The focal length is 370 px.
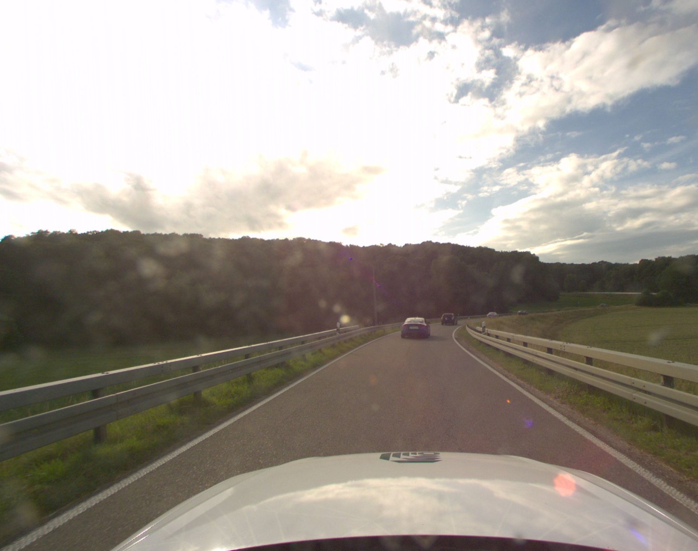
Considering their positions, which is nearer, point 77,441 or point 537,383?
point 77,441

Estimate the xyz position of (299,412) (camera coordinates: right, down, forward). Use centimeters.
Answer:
(-83, 238, 641)

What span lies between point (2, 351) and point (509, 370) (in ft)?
371

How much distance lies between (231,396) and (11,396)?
40393mm

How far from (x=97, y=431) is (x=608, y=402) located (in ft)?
22.6

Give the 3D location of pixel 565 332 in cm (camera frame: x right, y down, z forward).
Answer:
(4219, 1077, 6523)

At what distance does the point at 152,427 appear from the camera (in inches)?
230

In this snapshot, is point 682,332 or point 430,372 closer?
point 430,372

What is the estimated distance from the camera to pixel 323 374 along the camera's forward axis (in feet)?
34.1

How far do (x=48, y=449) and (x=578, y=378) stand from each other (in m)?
6.97

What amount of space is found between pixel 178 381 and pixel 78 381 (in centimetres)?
4733

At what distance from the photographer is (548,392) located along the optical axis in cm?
650

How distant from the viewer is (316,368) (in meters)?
11.6

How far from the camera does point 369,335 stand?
25256mm

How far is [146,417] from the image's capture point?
16.5 feet

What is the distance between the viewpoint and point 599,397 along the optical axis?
535 centimetres

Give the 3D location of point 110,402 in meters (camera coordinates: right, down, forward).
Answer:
(-2.88, 1.56, 4.89)

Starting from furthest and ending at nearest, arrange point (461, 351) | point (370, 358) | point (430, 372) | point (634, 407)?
point (461, 351) → point (370, 358) → point (430, 372) → point (634, 407)

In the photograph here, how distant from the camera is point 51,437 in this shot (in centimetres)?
383

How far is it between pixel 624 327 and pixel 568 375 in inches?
3069

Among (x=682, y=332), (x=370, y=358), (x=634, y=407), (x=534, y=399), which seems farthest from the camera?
(x=682, y=332)

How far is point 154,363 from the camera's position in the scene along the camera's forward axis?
188 ft

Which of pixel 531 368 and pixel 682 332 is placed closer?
pixel 531 368
